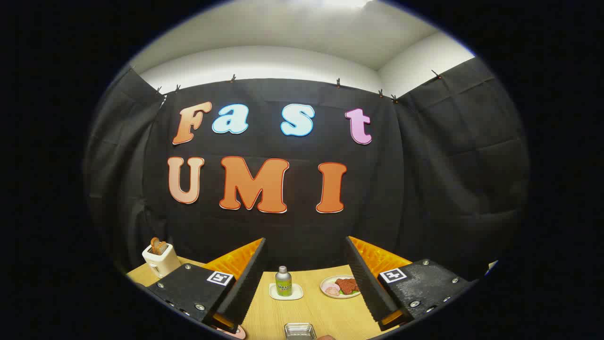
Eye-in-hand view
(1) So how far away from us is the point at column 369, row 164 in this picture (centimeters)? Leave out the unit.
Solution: 84.9
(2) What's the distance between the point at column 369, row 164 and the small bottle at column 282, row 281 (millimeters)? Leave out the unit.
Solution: 802
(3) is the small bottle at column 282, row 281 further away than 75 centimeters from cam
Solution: no
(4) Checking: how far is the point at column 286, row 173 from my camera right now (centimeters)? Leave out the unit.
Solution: 76.5
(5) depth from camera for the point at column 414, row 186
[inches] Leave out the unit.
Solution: 30.5
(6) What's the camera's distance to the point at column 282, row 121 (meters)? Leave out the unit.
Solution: 0.784
